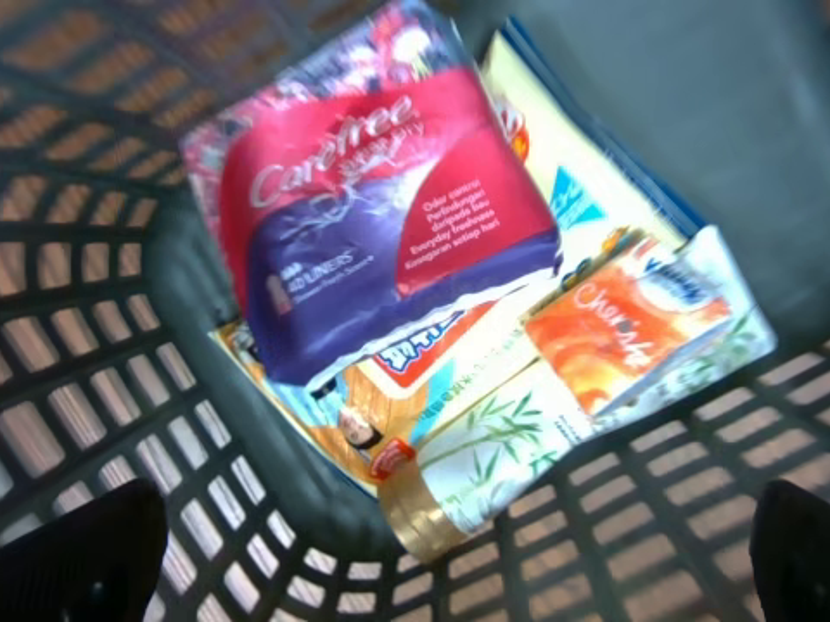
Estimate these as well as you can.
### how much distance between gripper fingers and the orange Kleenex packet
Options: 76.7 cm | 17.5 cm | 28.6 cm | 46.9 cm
17.5 cm

